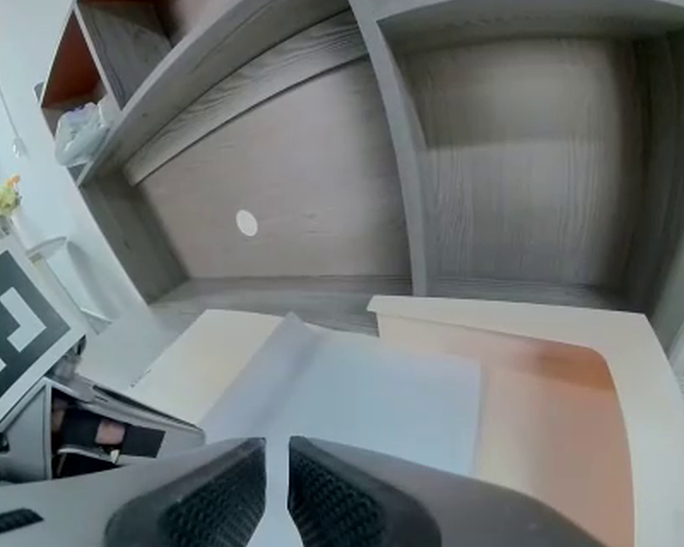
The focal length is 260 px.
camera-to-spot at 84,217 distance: 69.6 cm
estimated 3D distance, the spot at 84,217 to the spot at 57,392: 111.2 cm
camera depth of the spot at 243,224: 44.5 cm
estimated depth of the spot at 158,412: 12.9 cm
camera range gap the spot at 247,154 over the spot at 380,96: 9.4 cm
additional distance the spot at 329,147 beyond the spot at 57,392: 26.4 cm
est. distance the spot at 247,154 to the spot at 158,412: 37.1 cm
